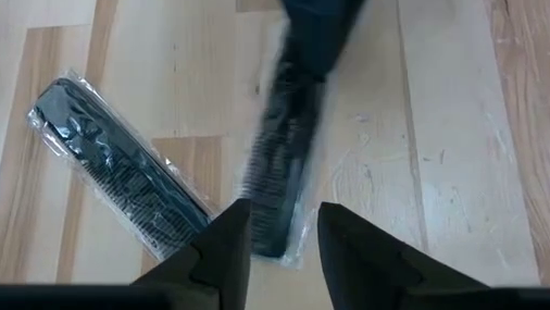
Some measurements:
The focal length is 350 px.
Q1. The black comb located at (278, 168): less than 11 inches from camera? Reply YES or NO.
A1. YES

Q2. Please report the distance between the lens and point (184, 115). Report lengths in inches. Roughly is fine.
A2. approximately 7 inches

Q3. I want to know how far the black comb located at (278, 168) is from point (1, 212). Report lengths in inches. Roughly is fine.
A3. approximately 6 inches

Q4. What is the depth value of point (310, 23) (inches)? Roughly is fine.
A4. approximately 6 inches

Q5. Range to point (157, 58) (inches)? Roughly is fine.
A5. approximately 8 inches

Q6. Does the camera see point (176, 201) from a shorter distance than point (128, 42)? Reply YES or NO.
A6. YES

